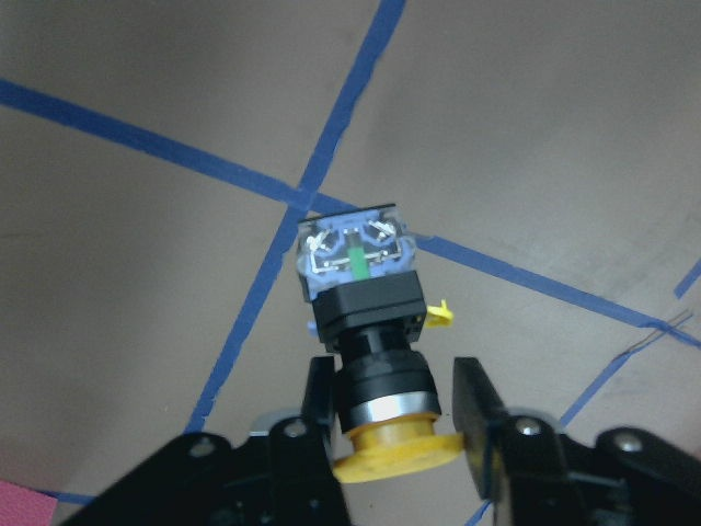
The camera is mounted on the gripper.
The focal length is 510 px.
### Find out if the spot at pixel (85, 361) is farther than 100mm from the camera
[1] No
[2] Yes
[2]

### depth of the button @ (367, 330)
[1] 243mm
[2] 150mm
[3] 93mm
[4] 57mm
[2]

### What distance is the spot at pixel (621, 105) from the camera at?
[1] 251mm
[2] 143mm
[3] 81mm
[1]

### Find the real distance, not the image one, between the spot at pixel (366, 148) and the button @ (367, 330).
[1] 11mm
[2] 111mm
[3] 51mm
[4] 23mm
[2]

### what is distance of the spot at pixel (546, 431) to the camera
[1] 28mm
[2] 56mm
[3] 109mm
[3]

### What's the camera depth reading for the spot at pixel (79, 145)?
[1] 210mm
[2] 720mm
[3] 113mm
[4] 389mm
[1]

